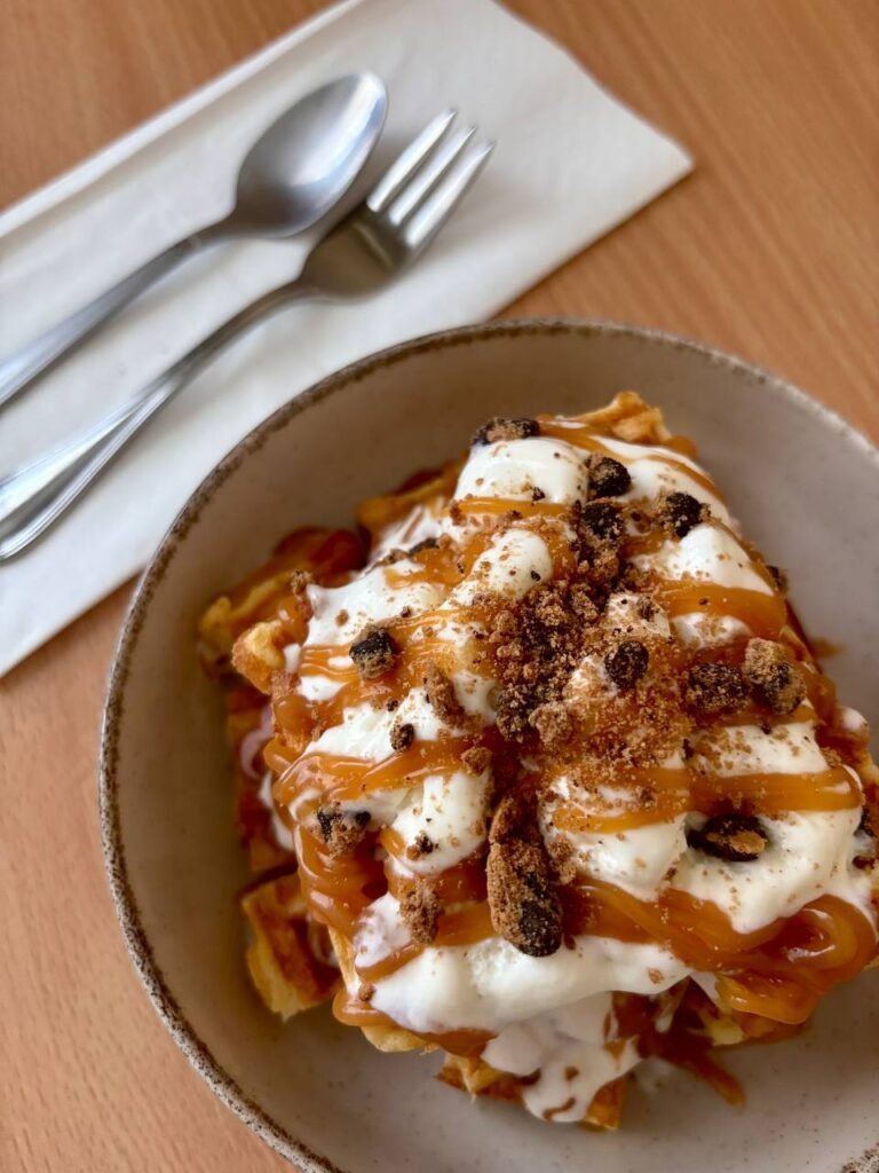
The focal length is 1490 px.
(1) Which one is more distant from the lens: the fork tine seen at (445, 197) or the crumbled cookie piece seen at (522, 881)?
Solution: the fork tine
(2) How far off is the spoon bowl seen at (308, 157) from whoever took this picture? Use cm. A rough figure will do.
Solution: 40 cm
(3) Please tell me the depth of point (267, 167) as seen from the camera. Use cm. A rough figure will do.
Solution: 40 cm
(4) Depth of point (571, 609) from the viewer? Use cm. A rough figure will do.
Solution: 31 cm
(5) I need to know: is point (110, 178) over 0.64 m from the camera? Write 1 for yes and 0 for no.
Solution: 0
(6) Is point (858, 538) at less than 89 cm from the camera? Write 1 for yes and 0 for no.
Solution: 1
